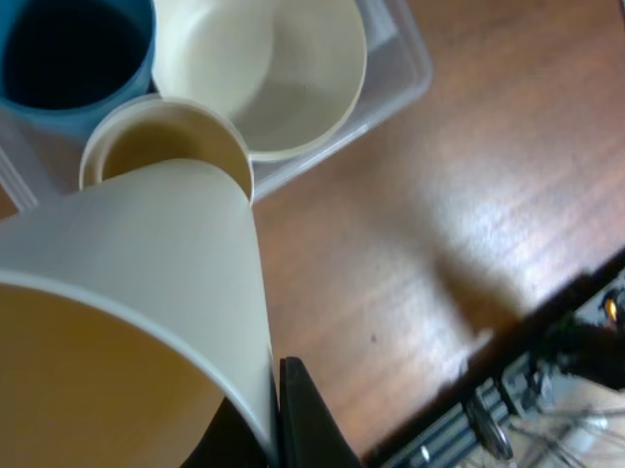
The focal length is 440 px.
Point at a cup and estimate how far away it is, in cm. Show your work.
Location: (159, 129)
Opposite edges: (90, 139), (247, 152)
Span in the image = sqrt((247 - 90)^2 + (152 - 139)^2) = 158 px
Real span: about 8.0 cm
Depth = focal length * real span / span in the image = 440 * 8.0 / 158 = 22.3 cm
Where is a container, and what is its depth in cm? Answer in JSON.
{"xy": [33, 156], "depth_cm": 37.2}
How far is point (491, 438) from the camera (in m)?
0.474
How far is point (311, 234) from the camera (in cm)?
44.0
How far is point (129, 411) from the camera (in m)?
0.132
